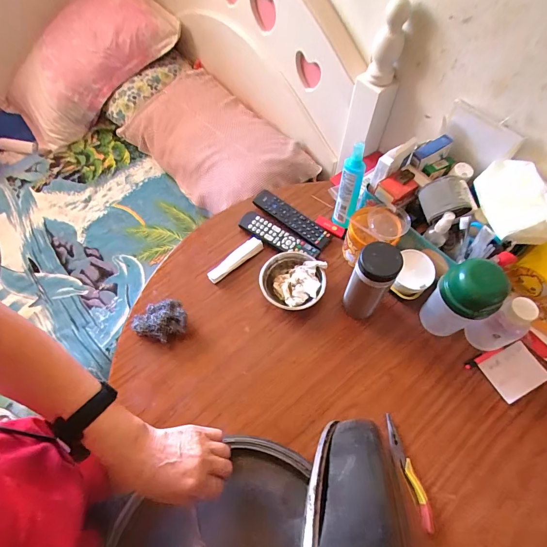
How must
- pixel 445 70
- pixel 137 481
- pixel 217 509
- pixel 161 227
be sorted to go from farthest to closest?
1. pixel 161 227
2. pixel 445 70
3. pixel 217 509
4. pixel 137 481

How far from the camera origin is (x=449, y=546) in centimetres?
47.7

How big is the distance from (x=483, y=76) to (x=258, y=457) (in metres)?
0.750

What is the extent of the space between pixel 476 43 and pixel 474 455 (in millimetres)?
695

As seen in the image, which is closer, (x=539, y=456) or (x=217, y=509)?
(x=217, y=509)

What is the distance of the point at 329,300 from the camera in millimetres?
651

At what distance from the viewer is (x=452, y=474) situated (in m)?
0.516

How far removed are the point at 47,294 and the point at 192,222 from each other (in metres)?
0.461

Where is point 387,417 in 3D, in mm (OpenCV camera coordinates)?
(190, 239, 552)

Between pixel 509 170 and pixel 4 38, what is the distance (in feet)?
4.905

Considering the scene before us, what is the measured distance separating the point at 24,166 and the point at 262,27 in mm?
958

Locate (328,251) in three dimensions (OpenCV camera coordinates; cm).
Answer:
(11.5, -4.5, 69.6)

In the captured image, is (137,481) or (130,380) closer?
(137,481)

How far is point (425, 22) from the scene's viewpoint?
24.09 inches

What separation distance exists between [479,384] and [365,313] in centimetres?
22.4

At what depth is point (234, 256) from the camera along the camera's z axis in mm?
688

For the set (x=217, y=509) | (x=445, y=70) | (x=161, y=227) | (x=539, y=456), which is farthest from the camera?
(x=161, y=227)

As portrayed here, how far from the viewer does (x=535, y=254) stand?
58.2cm

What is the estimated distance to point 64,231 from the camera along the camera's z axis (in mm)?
1052

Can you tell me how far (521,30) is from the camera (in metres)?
0.501

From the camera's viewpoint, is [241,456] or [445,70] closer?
[241,456]

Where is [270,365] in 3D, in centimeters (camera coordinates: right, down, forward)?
(-0.5, 16.4, 59.1)

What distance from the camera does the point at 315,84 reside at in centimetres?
83.5
